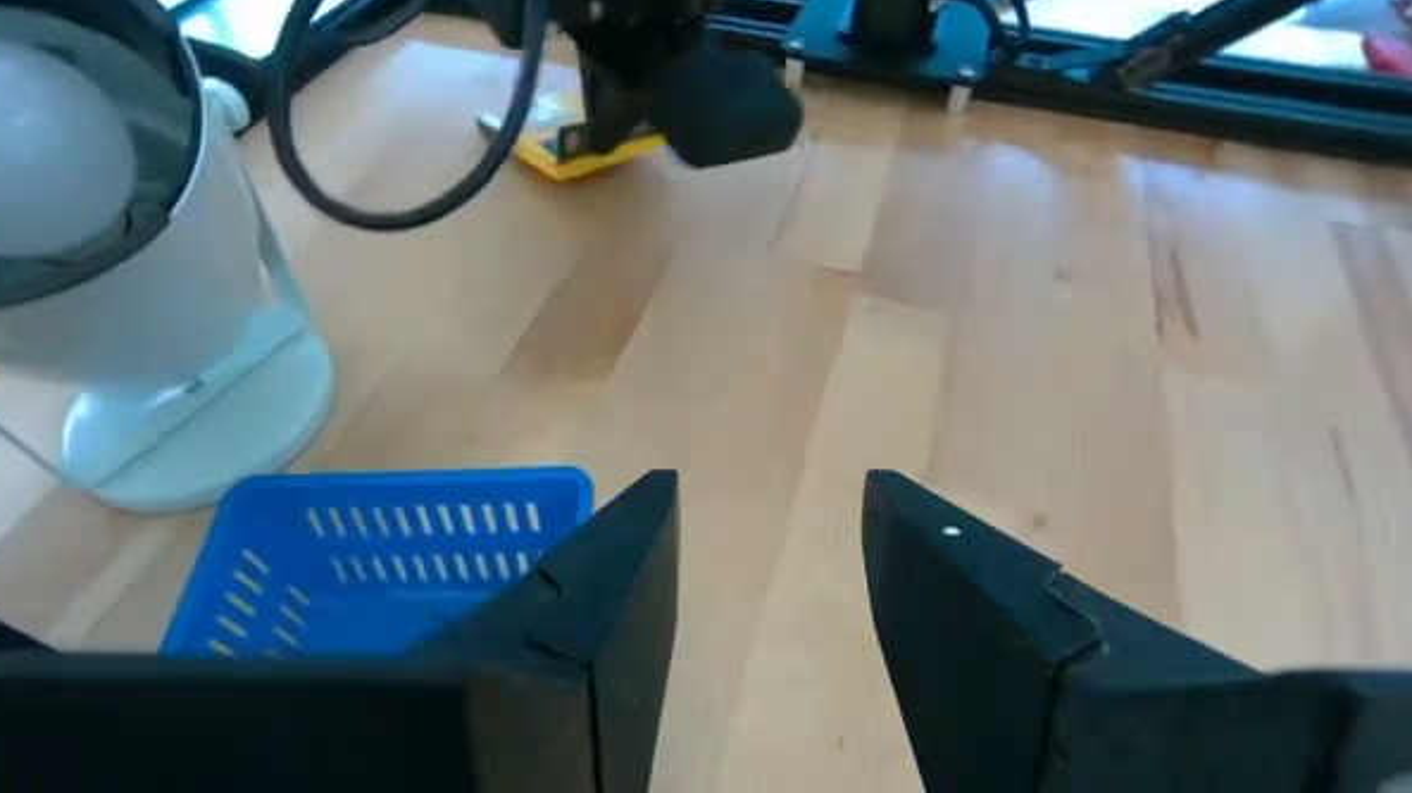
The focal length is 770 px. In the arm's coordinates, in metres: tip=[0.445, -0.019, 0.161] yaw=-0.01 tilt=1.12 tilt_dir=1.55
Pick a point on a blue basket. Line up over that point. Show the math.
Blue basket: at (348, 558)
Going straight down, the gripper lands: below the picture
Error right in the picture ≈ -0.126 m
Error up in the picture ≈ 0.073 m
Picture right, in the arm's axes = (cos(yaw), sin(yaw)) = (cos(-0.01), sin(-0.01)) = (1.000, -0.010)
Picture up, in the arm's axes = (-sin(yaw), cos(yaw)) = (0.010, 1.000)
Move = error right × picture right + error up × picture up = -0.126 × (1.000, -0.010) + 0.073 × (0.010, 1.000) = (-0.125, 0.074) m
New position = tip + move = (0.445, -0.019) + (-0.125, 0.074) = (0.320, 0.055) m
Length of the move = √((-0.125)² + 0.074²) = 0.145 m
Lined up already (within 0.02 m)? 0.145 ≥ 0.02, so no
